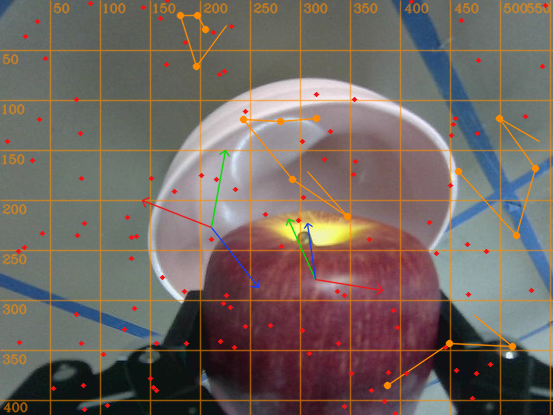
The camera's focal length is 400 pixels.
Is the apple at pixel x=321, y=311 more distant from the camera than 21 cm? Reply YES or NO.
NO
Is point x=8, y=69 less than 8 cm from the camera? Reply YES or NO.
NO
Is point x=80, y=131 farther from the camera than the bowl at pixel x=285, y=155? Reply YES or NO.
NO
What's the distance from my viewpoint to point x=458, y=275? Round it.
30 cm
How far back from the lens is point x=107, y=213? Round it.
20 cm
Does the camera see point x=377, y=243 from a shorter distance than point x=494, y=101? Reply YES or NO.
YES
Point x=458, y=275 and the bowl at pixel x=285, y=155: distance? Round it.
18 cm
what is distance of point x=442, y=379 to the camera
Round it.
12 cm
